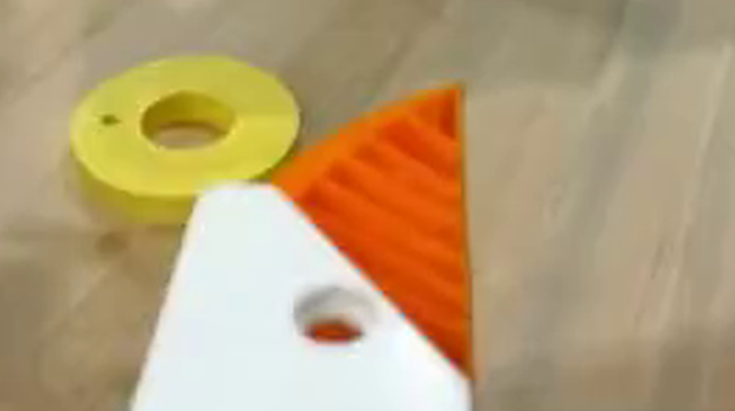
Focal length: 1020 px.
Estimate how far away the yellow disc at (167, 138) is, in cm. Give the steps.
Real size ≈ 8.8 cm
Edges: (88, 184), (272, 78)
Size in the image = √((272 - 88)² + (184 - 78)²) = 212 px
Depth = focal length × real size / size in the image = 1020 × 8.8 / 212 = 42.3 cm
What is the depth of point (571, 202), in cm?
41.4
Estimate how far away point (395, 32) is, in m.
0.503
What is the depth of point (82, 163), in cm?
38.8
